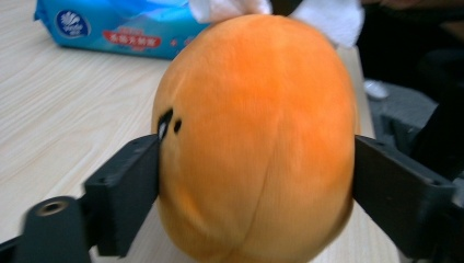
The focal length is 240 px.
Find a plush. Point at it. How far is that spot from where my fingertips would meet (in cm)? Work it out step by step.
Where the fingertips would meet: at (252, 147), depth ≈ 11.4 cm
Plush: at (255, 118), depth ≈ 7.1 cm
Forward = object depth − fingertip depth = 7.1 − 11.4 = -4.3 cm
Right of the fingertips ≈ -0.3 cm
Down from the fingertips ≈ -1.1 cm
Total distance = √(forward² + right² + down²) = √((-4.3)² + (-0.3)² + (-1.1)²) = 4.4 cm
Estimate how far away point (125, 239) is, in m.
0.067
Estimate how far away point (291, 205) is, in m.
0.069
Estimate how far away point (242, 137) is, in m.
0.070
